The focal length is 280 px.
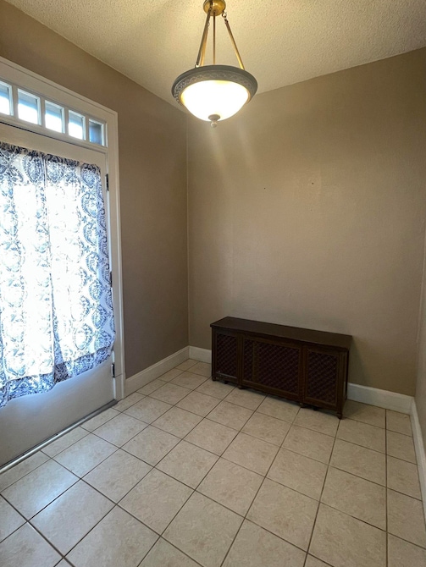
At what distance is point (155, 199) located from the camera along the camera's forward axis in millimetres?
2847

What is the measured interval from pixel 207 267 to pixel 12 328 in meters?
2.08

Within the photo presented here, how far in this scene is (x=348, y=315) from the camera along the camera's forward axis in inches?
106

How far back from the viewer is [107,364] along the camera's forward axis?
252 cm

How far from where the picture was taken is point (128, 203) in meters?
2.54

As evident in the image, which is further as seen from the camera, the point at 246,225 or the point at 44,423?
the point at 246,225

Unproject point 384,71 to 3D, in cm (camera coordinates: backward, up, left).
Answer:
(-232, 176, -141)

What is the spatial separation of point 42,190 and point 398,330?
9.86ft

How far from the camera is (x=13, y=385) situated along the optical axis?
5.85 ft

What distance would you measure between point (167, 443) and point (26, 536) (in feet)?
2.97

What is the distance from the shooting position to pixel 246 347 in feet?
9.20

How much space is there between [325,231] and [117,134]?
2.09 metres

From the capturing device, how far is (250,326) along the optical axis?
2.93 meters

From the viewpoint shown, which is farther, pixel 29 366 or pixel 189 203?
pixel 189 203

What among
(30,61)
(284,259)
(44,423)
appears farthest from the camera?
(284,259)

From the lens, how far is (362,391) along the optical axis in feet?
8.93

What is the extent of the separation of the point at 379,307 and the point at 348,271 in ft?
1.31

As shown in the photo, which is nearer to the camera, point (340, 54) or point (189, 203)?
point (340, 54)

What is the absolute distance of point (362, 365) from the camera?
2.69 m

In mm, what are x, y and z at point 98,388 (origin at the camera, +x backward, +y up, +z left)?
(-2452, -908, 1008)

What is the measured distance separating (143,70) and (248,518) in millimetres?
3309

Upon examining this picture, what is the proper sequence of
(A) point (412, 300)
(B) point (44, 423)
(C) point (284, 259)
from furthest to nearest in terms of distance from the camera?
(C) point (284, 259) → (A) point (412, 300) → (B) point (44, 423)

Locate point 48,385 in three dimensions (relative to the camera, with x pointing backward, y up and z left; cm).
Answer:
(-196, -71, 117)
